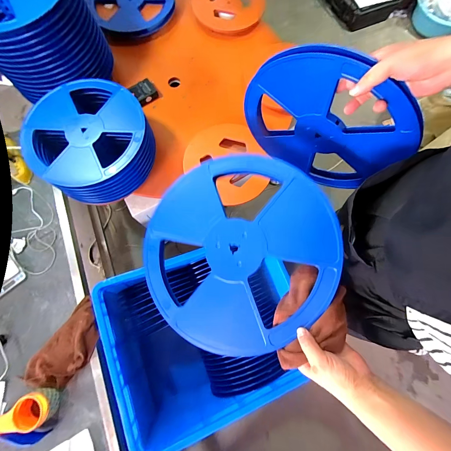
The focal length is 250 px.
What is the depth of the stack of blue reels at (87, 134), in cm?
72.5
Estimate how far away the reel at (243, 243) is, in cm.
41.5
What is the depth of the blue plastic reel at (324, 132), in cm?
47.6
